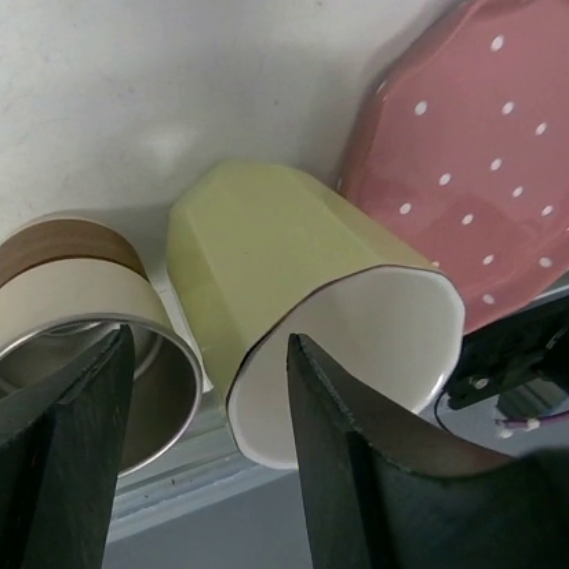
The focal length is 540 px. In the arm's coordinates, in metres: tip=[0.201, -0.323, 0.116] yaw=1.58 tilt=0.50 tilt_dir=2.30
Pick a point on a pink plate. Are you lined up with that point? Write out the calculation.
Pink plate: at (500, 146)
Spot straight below the gripper: (126, 197)
Offset right in the picture ≈ 0.193 m
Offset up in the picture ≈ 0.005 m
Picture right, in the arm's axes = (cos(yaw), sin(yaw)) = (cos(1.58), sin(1.58)) = (-0.009, 1.000)
Picture up, in the arm's axes = (-sin(yaw), cos(yaw)) = (-1.000, -0.009)
Move = offset right * picture right + offset up * picture up = 0.193 * (-0.009, 1.000) + 0.005 * (-1.000, -0.009) = (-0.007, 0.193) m
Goal = tip + move = (0.201, -0.323) + (-0.007, 0.193) = (0.194, -0.130) m
Length of the move = sqrt((-0.007)^2 + 0.193^2) = 0.193 m
Lined up (within 0.02 m)? 0.193 >= 0.02, so no
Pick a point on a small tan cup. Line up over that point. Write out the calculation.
Small tan cup: at (65, 280)
Spot straight below the gripper: (126, 197)
Offset right in the picture ≈ -0.033 m
Offset up in the picture ≈ -0.001 m
Picture right, in the arm's axes = (cos(yaw), sin(yaw)) = (cos(1.58), sin(1.58)) = (-0.009, 1.000)
Picture up, in the arm's axes = (-sin(yaw), cos(yaw)) = (-1.000, -0.009)
Move = offset right * picture right + offset up * picture up = -0.033 * (-0.009, 1.000) + (-0.001) * (-1.000, -0.009) = (0.001, -0.033) m
Goal = tip + move = (0.201, -0.323) + (0.001, -0.033) = (0.202, -0.356) m
Length of the move = sqrt(0.001^2 + (-0.033)^2) = 0.033 m
Already lined up (within 0.02 m)? 0.033 >= 0.02, so no
